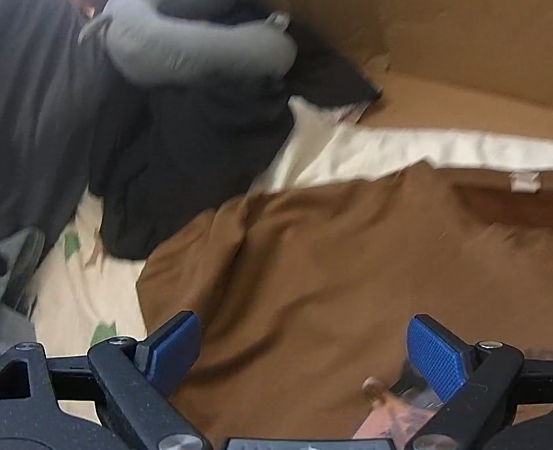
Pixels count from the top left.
The nearer to the camera, of pixel (472, 2) and pixel (538, 211), is pixel (538, 211).
Between pixel (538, 128) and pixel (423, 97), the one that comes first in depth is pixel (538, 128).
Pixel (424, 291) lies at roughly 13.0 in from the camera.
Between pixel (435, 24) and pixel (425, 238), the object deeper in the scene is pixel (435, 24).
